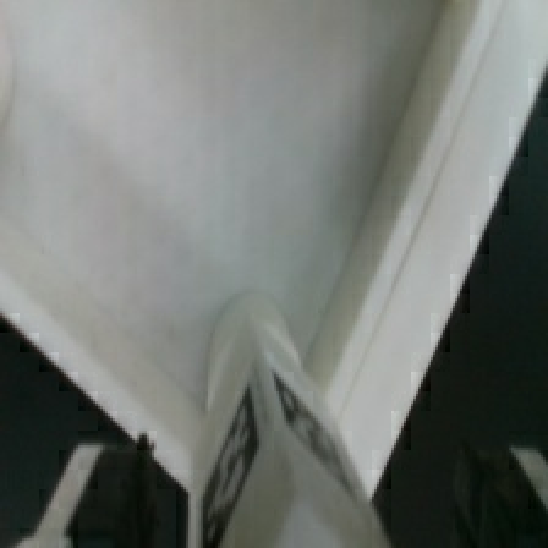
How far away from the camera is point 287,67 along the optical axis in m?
0.14

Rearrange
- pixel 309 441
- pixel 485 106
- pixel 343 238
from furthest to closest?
pixel 343 238
pixel 485 106
pixel 309 441

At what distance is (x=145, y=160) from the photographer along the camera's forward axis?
0.14 metres

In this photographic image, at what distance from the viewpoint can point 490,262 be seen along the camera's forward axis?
0.17 meters

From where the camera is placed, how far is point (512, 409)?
7.06 inches

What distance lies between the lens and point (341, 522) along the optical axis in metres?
0.07

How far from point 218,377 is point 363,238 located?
0.06m

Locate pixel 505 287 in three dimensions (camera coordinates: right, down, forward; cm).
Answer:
(10.0, 0.4, 17.1)

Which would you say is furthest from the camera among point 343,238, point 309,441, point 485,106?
point 343,238

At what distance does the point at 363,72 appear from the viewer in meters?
0.15

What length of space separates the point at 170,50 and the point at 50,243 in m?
0.06

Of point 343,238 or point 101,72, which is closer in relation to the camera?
point 101,72

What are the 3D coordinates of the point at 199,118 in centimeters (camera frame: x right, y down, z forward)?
(-2.9, -3.1, 14.2)

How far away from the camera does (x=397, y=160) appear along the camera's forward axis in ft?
0.48

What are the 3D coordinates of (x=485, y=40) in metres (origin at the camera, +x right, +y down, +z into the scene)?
(0.068, -0.042, 0.128)

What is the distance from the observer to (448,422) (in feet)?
0.57

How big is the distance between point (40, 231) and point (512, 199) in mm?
188

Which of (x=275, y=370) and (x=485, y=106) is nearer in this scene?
(x=275, y=370)

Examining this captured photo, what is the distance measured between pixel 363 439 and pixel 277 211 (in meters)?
0.06

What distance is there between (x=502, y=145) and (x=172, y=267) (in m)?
0.12

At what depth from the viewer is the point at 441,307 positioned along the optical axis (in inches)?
5.36

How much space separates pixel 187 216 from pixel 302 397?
6.6 cm

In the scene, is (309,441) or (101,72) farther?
(101,72)
